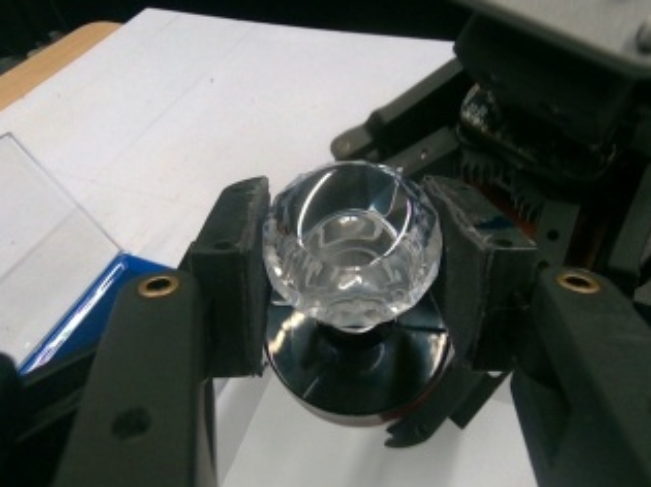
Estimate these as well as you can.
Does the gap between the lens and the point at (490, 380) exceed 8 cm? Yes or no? yes
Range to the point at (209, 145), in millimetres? about 353 mm
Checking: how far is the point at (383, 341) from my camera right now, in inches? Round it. about 4 in
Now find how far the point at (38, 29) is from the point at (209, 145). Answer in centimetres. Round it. about 222 cm
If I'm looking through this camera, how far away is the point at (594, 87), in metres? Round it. about 0.12 m
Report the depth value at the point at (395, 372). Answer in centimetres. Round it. about 11 cm
